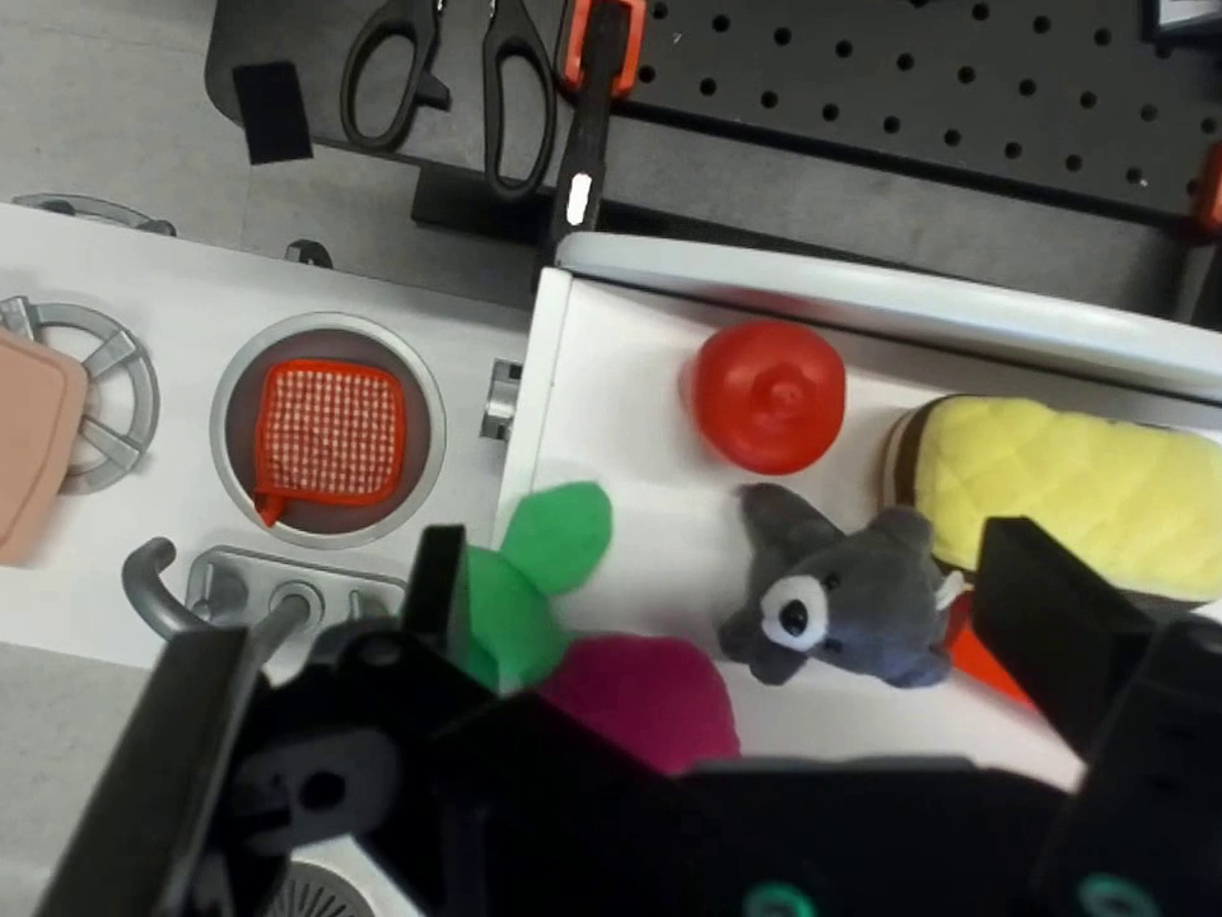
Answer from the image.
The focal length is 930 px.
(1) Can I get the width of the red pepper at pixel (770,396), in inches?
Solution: Just about 1.5 in.
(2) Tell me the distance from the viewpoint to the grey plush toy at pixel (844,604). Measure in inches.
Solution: It's roughly 9.0 in from the lens.
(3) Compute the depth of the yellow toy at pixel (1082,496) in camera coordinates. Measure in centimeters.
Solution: 22.7 cm from the camera.
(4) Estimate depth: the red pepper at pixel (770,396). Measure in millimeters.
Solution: Roughly 227 mm.
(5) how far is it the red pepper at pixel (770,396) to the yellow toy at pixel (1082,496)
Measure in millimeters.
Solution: roughly 79 mm
